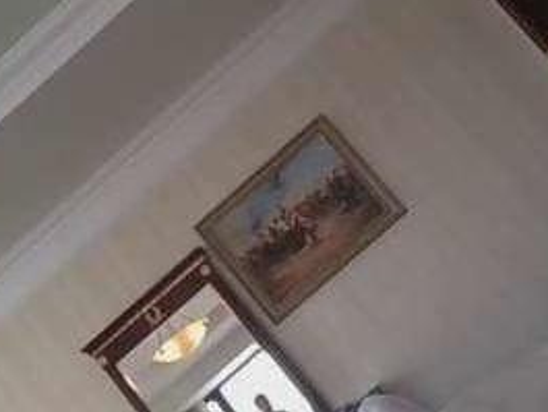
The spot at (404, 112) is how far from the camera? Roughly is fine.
369 centimeters
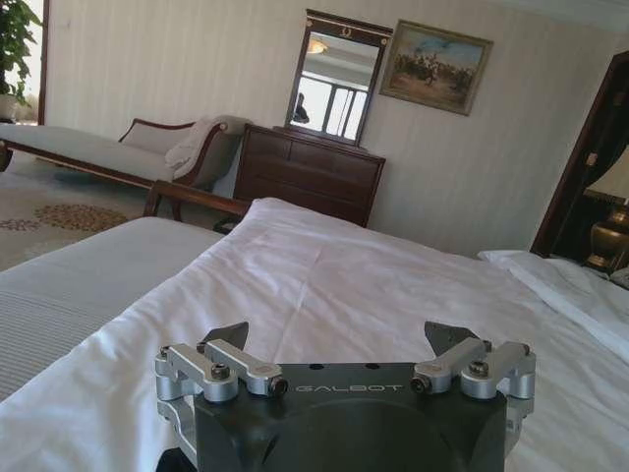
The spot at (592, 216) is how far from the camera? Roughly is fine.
317 centimeters
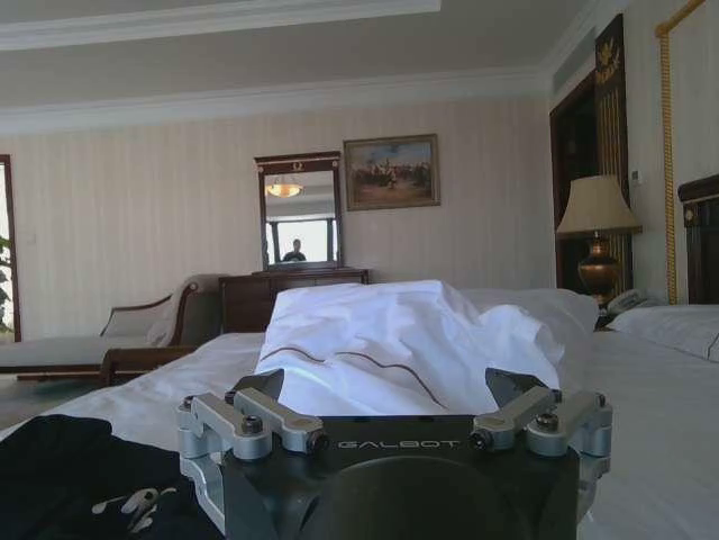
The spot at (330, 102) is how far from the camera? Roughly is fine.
378 centimeters
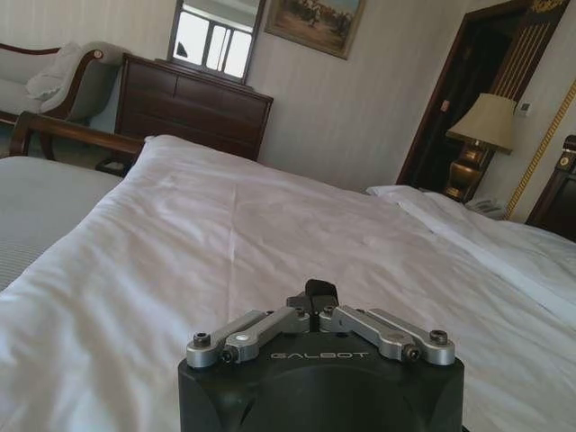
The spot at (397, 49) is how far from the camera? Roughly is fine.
331 centimeters
